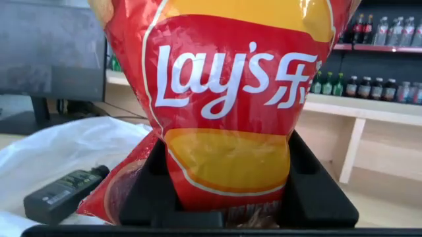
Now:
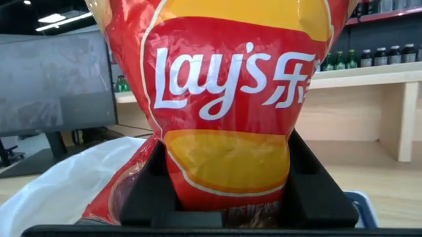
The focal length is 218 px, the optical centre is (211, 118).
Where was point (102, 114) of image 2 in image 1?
[90, 90]
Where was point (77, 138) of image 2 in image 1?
[62, 107]
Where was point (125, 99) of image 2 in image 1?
[116, 80]
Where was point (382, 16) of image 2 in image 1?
[374, 48]
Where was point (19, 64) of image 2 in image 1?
[16, 25]
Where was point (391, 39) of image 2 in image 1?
[378, 71]
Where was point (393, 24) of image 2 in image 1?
[382, 57]
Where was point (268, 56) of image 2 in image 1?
moved
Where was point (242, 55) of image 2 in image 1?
moved
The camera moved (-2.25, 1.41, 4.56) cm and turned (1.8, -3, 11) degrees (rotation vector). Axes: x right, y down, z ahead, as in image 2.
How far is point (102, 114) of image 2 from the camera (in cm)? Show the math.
Match in image 1: (90, 90)
Lens distortion: small
Without the rotation = (90, 90) rotated by (-1.8, 3, -11) degrees = (102, 119)
Disparity in y = 119 - 114 = 5 px, too small to triangulate
Depth ≈ 56.7 cm
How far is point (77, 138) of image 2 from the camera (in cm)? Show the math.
Match in image 1: (62, 107)
Lens distortion: small
Without the rotation = (62, 107) rotated by (-1.8, 3, -11) degrees = (79, 141)
Disparity in y = 141 - 138 = 3 px, too small to triangulate
Depth ≈ 76.2 cm
